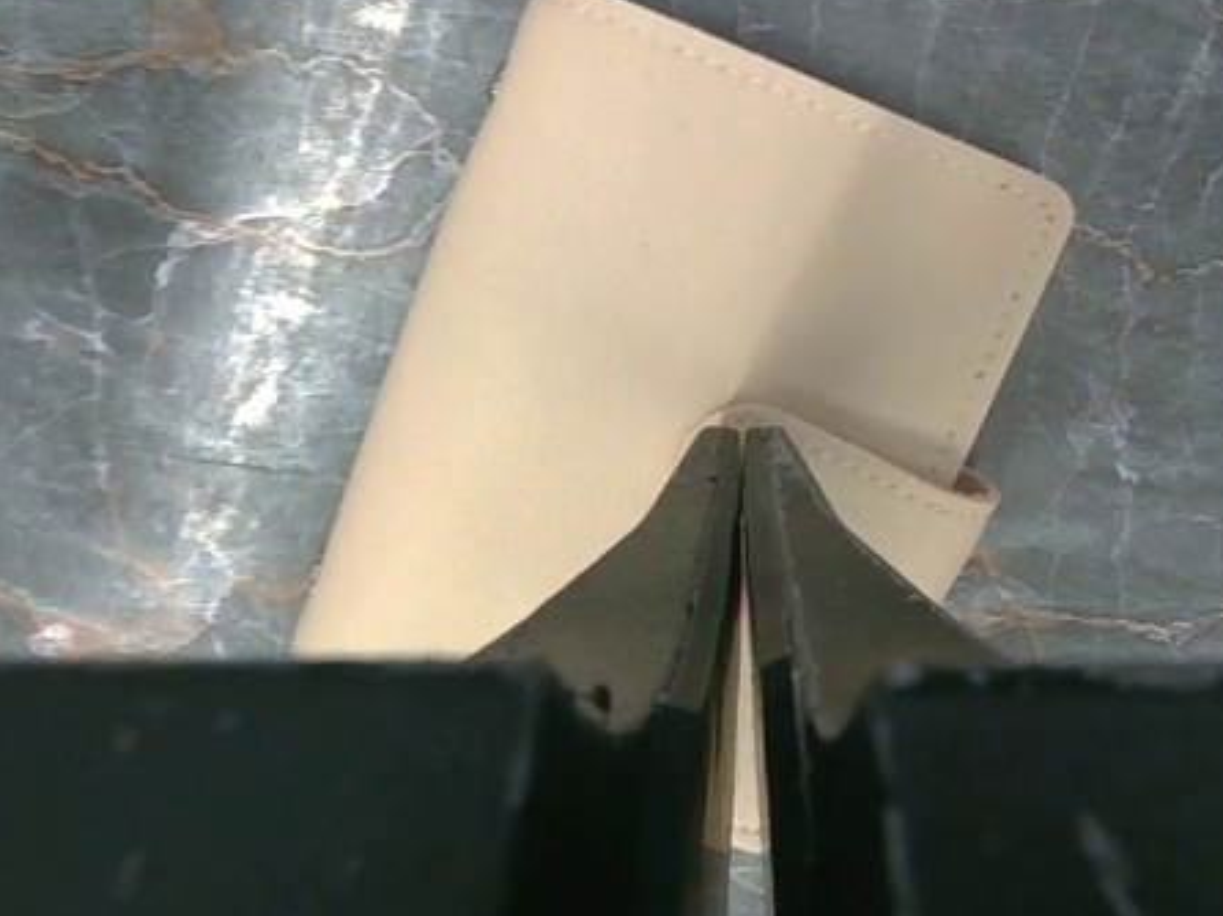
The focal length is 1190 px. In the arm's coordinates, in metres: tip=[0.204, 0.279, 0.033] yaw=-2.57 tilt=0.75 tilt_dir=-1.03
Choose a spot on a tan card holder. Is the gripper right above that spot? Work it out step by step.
Tan card holder: pixel (695, 272)
Spot straight below the gripper: (740, 411)
Error right in the picture ≈ -0.007 m
Error up in the picture ≈ 0.021 m
Picture right, in the arm's axes = (cos(yaw), sin(yaw)) = (cos(-2.57), sin(-2.57)) = (-0.841, -0.541)
Picture up, in the arm's axes = (-sin(yaw), cos(yaw)) = (0.541, -0.841)
Move = error right × picture right + error up × picture up = -0.007 × (-0.841, -0.541) + 0.021 × (0.541, -0.841) = (0.017, -0.014) m
Goal = tip + move = (0.204, 0.279) + (0.017, -0.014) = (0.221, 0.265) m
Distance to move = √(0.017² + (-0.014)²) = 0.022 m
Lined up (within 0.02 m)? 0.022 ≥ 0.02, so no
